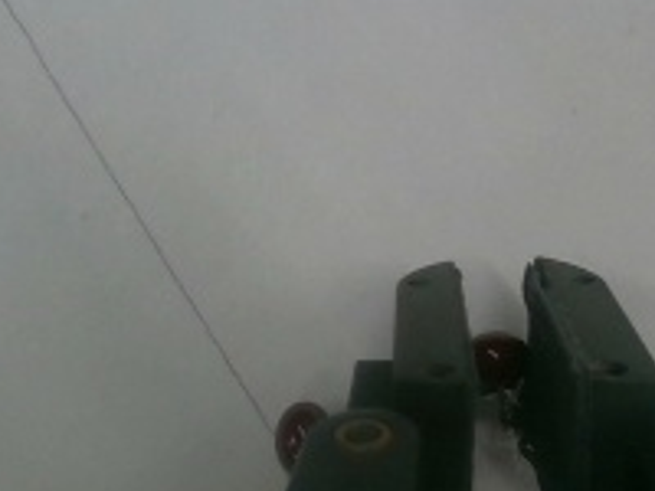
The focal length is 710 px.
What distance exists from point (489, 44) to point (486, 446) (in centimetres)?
7.6

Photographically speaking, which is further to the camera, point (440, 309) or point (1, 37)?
point (1, 37)

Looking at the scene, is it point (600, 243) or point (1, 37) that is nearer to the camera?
point (600, 243)

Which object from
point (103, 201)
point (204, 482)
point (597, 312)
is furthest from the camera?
point (103, 201)

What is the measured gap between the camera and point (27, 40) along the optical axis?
5.85 inches

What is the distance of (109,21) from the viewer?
0.147 metres

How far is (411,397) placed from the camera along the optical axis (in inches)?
2.89

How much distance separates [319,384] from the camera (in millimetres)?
115

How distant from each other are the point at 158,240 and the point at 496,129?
6.2 cm

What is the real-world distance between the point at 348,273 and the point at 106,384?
4.4 cm

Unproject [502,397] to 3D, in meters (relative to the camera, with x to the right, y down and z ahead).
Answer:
(0.023, 0.020, 0.090)

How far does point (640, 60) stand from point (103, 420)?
0.112m

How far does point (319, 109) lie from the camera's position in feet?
0.434

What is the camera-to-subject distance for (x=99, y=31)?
14.6 cm

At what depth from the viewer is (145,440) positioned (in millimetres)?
118

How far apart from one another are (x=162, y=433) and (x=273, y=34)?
7.5 cm

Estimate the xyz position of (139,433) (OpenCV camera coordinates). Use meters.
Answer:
(-0.030, 0.030, 0.118)

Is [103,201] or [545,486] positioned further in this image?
[103,201]

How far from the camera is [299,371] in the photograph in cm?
11.7

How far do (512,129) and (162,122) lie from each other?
64 mm

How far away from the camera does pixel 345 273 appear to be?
0.121 m

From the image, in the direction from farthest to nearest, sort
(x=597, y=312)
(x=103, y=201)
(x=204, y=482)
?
1. (x=103, y=201)
2. (x=204, y=482)
3. (x=597, y=312)

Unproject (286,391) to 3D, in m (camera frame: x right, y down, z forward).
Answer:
(-0.006, 0.024, 0.116)
